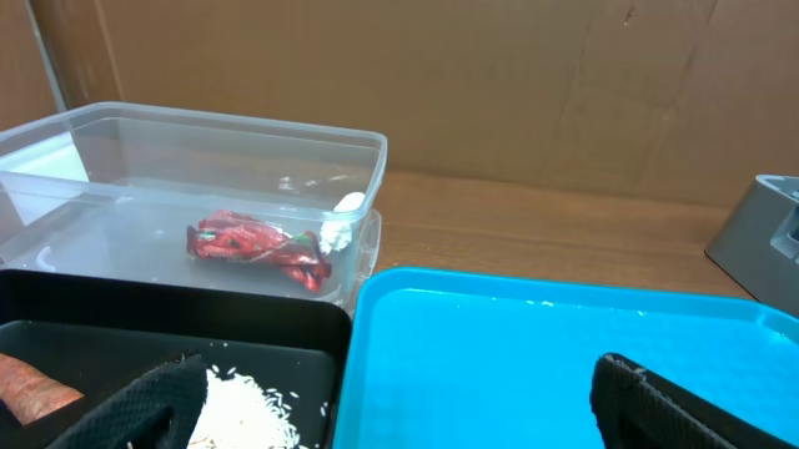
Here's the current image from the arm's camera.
1. Is the black tray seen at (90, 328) left or right of the gripper, and by how much?
A) left: 23 centimetres
B) right: 23 centimetres
A)
2. What's the approach-axis offset to the black tray from the fingertips?
A) 16 centimetres
B) 8 centimetres
C) 2 centimetres
D) 4 centimetres
A)
